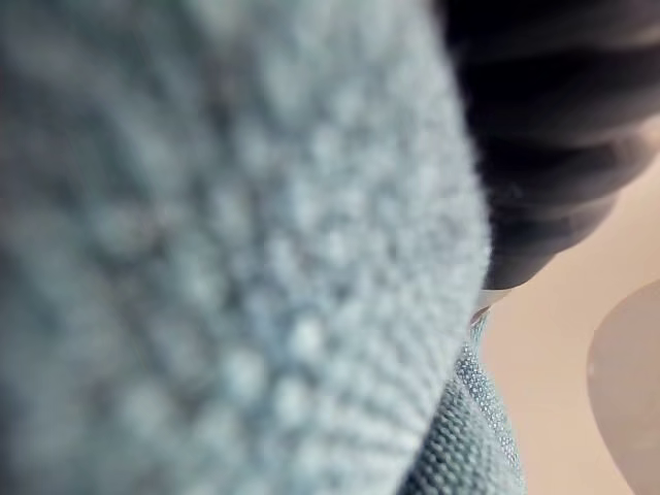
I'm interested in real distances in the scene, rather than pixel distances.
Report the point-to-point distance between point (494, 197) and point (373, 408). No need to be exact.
From point (494, 197) to point (373, 408) it is 2 in.
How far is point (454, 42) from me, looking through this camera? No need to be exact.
Point (454, 42) sits 2 in from the camera.
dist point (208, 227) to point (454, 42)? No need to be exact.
The actual distance between point (208, 227) and point (454, 42) is close to 2 in.
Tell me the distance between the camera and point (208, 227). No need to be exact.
The camera sees point (208, 227) at a depth of 1 in.
